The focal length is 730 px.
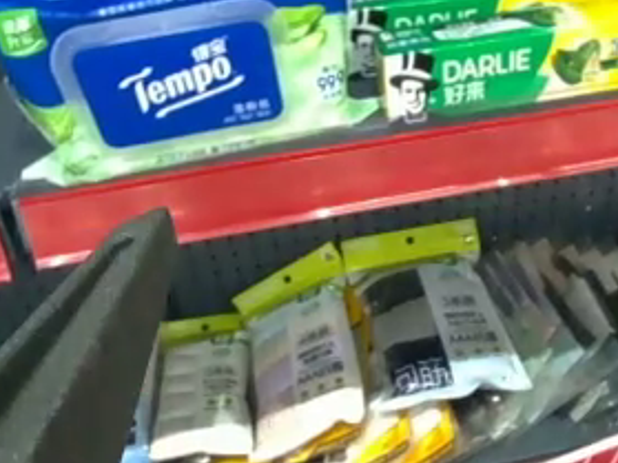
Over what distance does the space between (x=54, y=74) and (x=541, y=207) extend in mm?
617

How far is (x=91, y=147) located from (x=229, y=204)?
0.080 m

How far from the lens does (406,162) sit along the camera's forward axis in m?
0.443

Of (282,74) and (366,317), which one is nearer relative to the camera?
(282,74)

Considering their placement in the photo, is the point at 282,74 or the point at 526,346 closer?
the point at 282,74

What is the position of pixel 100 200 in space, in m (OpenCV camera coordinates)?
(-0.113, -0.017, 0.417)

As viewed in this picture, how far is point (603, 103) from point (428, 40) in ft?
0.401

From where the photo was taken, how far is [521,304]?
0.788 meters

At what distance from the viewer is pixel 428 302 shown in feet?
2.465

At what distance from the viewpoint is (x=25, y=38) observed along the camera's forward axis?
1.207 feet

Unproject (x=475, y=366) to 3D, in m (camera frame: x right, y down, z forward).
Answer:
(0.162, 0.132, 0.689)

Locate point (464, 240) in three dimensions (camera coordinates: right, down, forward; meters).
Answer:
(0.179, 0.010, 0.820)

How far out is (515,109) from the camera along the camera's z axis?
44.2 cm

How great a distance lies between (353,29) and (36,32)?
0.564ft

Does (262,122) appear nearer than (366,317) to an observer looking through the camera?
Yes

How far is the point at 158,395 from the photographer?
2.591 ft

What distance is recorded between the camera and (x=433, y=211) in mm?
838

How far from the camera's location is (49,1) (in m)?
0.367

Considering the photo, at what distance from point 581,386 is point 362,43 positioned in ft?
1.694

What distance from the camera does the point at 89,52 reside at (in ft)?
1.220

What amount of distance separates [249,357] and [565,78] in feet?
1.639
